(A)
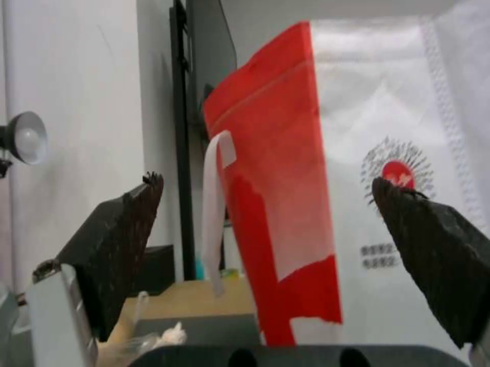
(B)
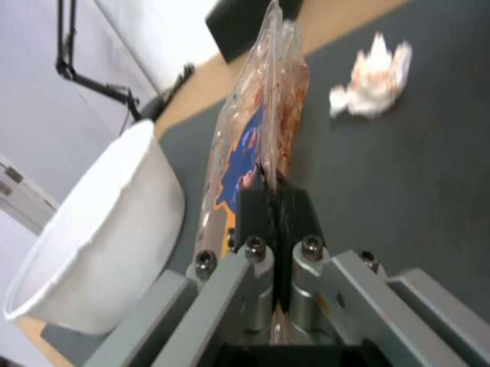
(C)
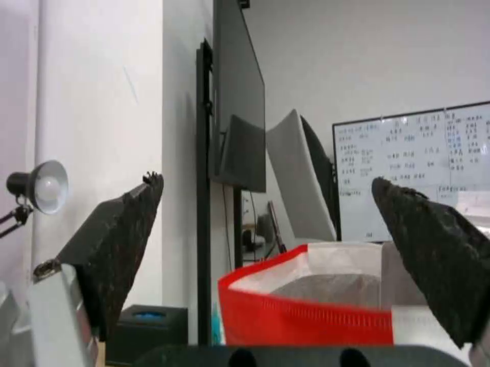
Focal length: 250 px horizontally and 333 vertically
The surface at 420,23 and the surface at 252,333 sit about 342 cm from each other.
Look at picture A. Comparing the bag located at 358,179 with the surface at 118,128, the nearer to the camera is the bag located at 358,179.
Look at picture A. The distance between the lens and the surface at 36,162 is 79 cm.
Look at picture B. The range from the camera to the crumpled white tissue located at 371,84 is 23 cm.
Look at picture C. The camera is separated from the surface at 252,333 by 15 cm.
